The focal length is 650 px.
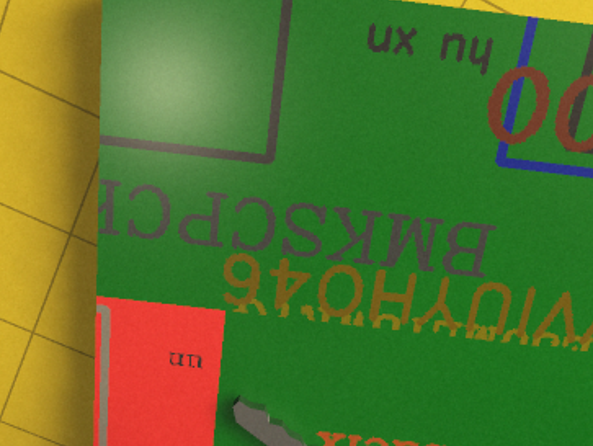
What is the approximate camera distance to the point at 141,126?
125 mm

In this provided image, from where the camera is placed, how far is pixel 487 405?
0.468 feet

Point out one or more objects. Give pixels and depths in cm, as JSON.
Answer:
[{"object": "book", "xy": [389, 306], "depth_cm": 13.6}]

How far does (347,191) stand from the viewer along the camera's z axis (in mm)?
129

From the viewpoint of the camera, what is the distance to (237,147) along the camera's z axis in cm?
12.6

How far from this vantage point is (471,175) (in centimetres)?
12.8

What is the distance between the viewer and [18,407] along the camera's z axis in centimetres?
15.5

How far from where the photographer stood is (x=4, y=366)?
0.15 meters
